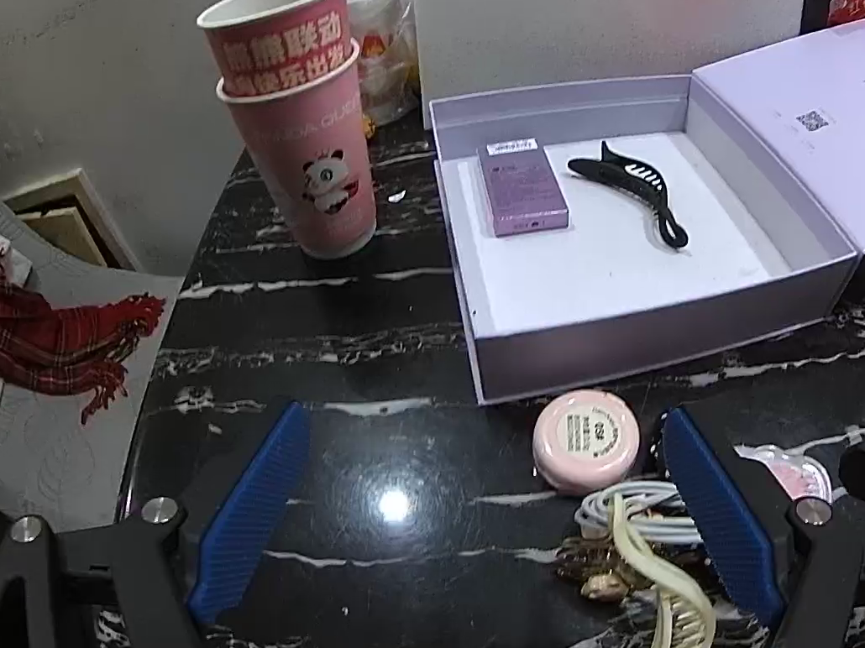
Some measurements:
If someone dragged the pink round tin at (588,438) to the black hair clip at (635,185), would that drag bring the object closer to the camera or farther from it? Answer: farther
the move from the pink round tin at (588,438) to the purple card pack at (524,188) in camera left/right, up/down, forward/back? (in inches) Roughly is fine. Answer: 1 to the left / 5 up / 5 forward
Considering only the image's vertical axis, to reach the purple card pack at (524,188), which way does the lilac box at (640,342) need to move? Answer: up
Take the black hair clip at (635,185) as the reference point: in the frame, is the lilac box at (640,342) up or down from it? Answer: down
